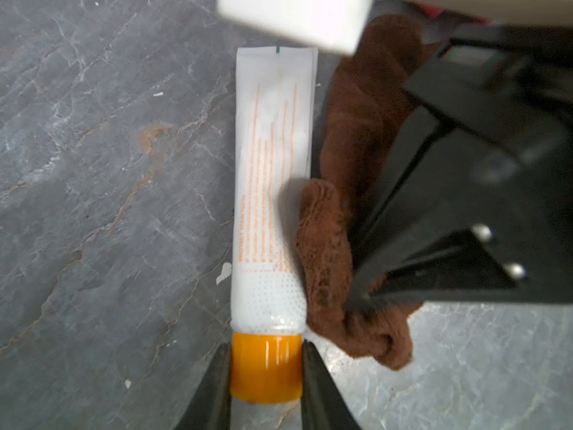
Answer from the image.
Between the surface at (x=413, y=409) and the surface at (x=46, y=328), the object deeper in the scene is the surface at (x=413, y=409).
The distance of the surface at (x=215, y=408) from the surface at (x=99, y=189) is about 4.7 inches.
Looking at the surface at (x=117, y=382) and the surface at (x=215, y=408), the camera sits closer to the surface at (x=215, y=408).
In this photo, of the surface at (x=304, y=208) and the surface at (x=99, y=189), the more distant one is the surface at (x=99, y=189).
